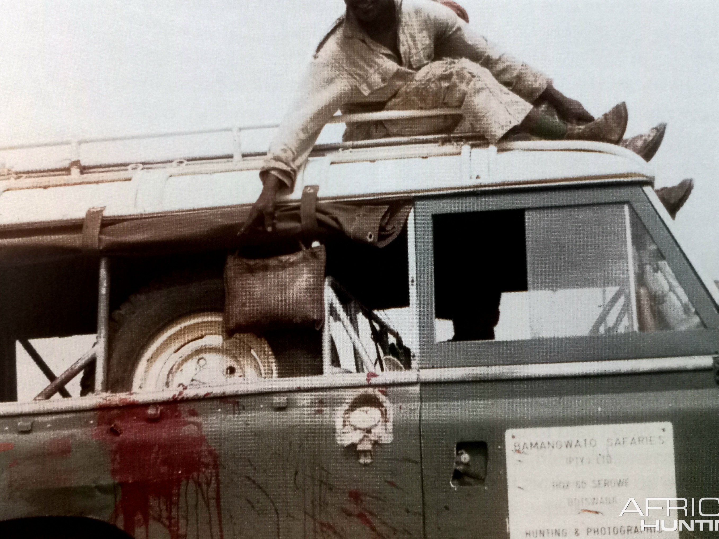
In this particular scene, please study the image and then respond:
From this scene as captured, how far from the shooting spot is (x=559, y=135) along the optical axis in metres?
4.30

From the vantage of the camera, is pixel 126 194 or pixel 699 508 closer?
pixel 699 508

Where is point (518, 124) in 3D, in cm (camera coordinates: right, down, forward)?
(69, -63, 414)

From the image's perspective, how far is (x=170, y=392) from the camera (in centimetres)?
390

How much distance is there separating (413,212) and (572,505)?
132 cm

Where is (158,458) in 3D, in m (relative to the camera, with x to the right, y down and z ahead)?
(-0.80, 0.75, 3.84)

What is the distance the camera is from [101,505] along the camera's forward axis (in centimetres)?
383

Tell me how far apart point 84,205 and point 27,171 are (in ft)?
1.96

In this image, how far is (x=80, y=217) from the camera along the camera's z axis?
425 cm

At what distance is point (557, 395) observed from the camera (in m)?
3.65

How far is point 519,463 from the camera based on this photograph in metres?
3.58

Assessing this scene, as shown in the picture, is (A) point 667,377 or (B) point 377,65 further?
(B) point 377,65

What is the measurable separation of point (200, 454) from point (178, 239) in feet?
3.08

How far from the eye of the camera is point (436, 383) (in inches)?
147

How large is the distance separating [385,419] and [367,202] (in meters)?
0.93

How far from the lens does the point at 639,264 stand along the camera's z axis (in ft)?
12.5

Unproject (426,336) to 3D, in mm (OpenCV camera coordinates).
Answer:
(267, 266, 3802)

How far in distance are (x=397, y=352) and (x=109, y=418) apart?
2.03 metres

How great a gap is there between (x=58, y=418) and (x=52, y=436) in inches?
3.0

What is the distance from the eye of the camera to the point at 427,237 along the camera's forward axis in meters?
3.94
